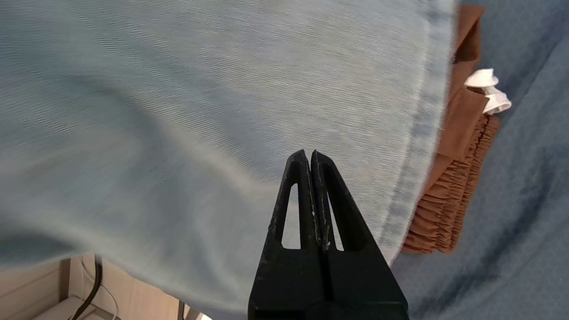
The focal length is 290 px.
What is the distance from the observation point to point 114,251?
0.226m

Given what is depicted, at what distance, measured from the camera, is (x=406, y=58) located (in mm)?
183

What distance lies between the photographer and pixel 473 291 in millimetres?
254

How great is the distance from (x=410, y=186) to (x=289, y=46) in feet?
0.431

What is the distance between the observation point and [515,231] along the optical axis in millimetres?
232

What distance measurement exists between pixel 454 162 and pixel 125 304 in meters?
1.601

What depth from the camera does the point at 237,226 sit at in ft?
0.761

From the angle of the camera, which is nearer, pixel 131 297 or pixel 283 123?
pixel 283 123

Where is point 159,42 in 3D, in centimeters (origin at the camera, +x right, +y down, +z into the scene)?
(-8.9, -8.4, 19.9)

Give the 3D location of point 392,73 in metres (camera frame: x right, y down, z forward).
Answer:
(0.070, -0.058, 0.188)

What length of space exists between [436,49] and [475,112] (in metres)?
0.051

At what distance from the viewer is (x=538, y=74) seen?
19.1cm

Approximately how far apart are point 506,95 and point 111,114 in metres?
0.286

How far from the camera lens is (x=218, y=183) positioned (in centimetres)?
22.4

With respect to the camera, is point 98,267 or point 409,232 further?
point 98,267

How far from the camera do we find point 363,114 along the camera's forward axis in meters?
0.201

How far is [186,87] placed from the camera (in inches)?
8.10

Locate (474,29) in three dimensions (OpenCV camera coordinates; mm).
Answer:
(126, -88, 189)

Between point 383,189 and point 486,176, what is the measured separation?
0.090m

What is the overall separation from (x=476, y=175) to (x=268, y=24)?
0.190 metres

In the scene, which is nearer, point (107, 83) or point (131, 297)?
point (107, 83)
